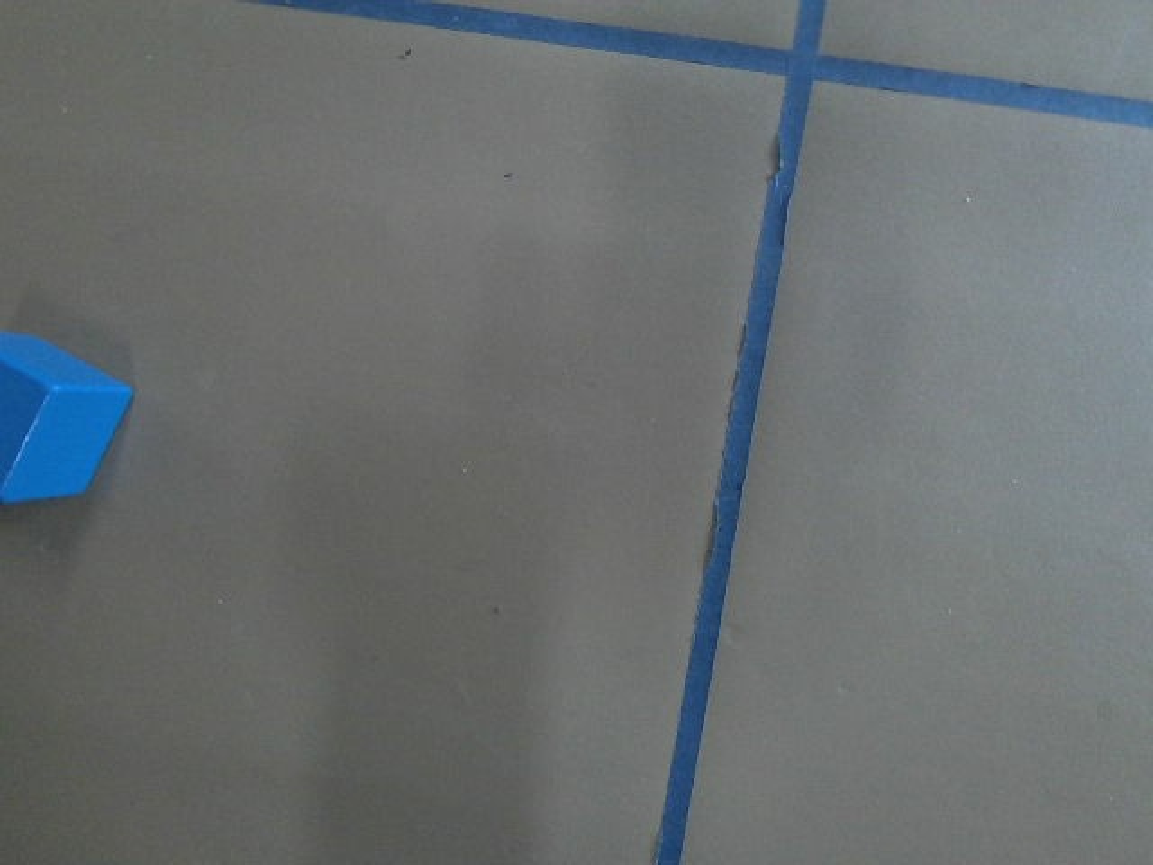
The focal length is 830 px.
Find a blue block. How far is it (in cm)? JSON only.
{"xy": [62, 409], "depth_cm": 30.9}
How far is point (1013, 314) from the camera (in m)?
0.326
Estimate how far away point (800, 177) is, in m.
0.331
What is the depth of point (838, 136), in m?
0.330
